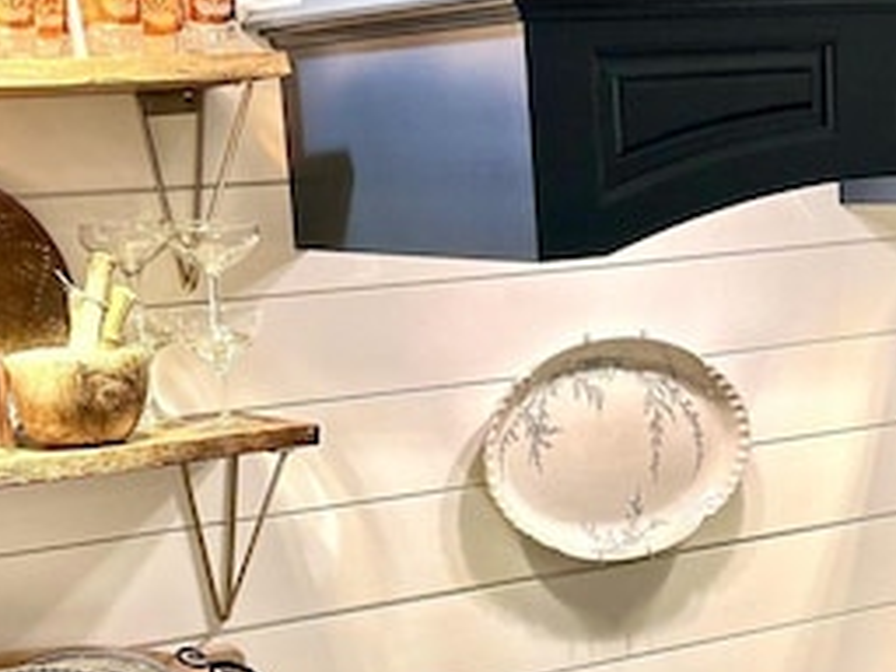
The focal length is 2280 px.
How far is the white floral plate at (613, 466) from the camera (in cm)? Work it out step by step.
Endpoints: (479, 452), (750, 452)
Real size ≈ 30.9 cm
Size in the image = 750 - 479 = 271 px
Depth = focal length · real size / size in the image = 2280 · 30.9 / 271 = 260.0 cm
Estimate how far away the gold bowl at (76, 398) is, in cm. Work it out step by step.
Endpoints: (8, 398), (148, 398)
Real size ≈ 12.7 cm
Size in the image = 148 - 8 = 140 px
Depth = focal length · real size / size in the image = 2280 · 12.7 / 140 = 206.8 cm
